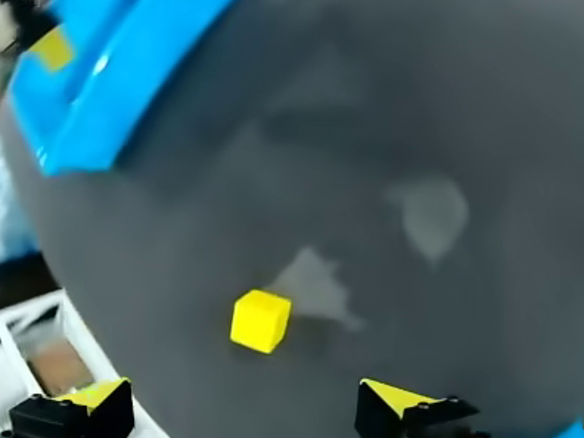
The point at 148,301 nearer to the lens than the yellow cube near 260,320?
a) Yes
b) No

b

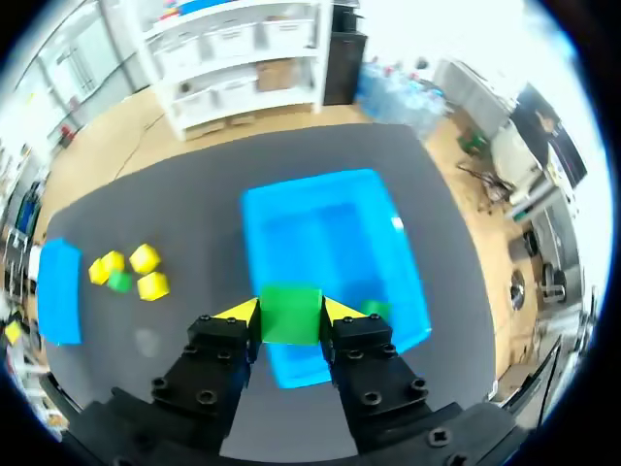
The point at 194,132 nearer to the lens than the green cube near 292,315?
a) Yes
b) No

b

